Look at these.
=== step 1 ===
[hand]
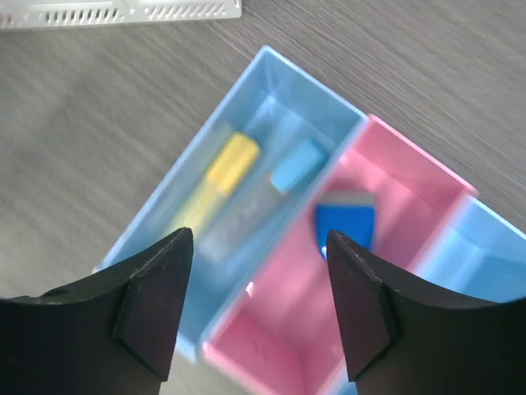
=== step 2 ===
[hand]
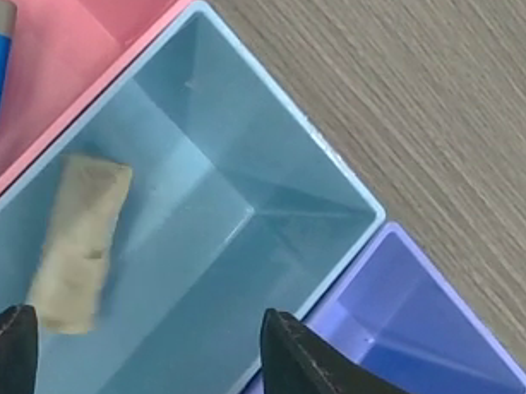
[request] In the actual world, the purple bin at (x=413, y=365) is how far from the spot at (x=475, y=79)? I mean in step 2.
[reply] 120 mm
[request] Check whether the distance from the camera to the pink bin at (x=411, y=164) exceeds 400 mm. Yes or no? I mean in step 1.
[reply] no
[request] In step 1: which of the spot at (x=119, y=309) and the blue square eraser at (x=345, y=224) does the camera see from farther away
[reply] the blue square eraser at (x=345, y=224)
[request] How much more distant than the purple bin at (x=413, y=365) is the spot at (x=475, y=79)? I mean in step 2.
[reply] 47 mm
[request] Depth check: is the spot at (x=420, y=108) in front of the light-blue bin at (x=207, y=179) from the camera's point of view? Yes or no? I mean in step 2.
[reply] no
